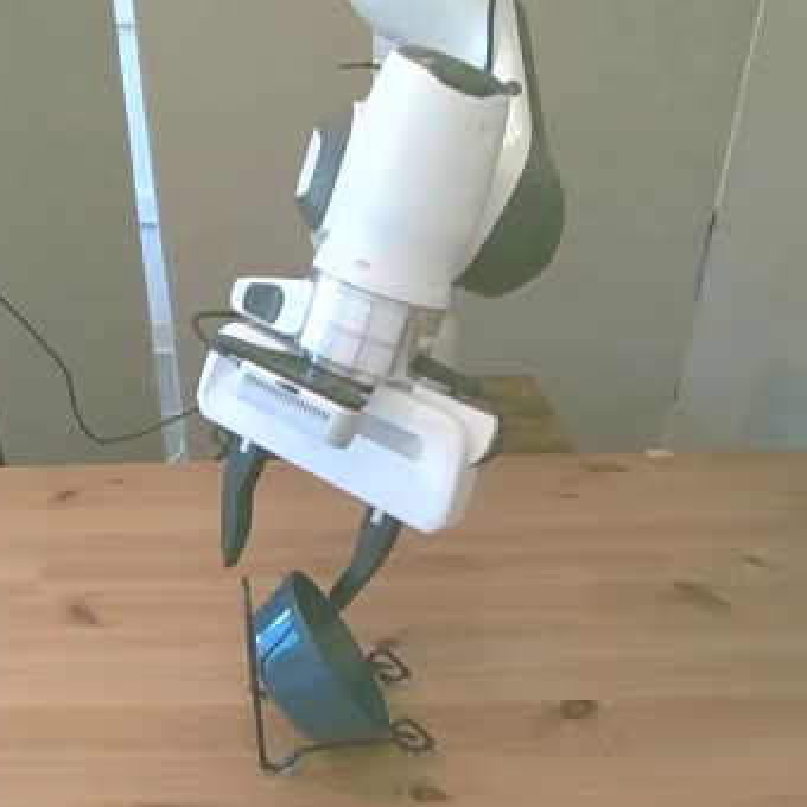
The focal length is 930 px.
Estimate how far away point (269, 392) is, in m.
0.61
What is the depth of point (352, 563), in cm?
61.0
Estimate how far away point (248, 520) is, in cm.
66.8
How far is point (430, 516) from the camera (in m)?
0.56
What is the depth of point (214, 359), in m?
0.63
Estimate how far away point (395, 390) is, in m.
0.56
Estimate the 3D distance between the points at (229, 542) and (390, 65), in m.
0.32
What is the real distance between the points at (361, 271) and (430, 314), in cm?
5.0
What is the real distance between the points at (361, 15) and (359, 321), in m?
0.34
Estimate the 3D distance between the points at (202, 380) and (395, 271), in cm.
16.5
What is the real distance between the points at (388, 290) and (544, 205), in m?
0.15
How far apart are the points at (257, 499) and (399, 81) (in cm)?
28.4
